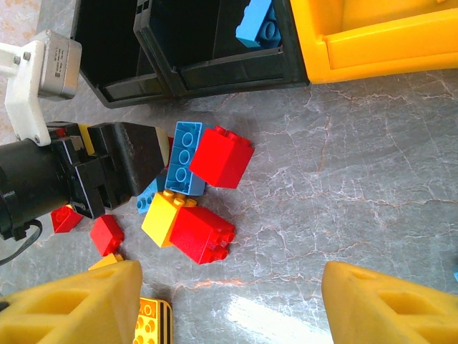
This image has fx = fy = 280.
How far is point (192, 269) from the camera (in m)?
0.259
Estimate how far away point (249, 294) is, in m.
0.223
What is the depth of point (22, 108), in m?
0.190
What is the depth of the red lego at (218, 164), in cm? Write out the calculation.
Actual size ≈ 4.3 cm
Opposite edges: (210, 183), (233, 133)
Size in the image = √((233 − 210)² + (183 − 133)²) = 55 px
Distance from the camera = focal length × actual size / size in the image = 280 × 4.3 / 55 = 21.9 cm
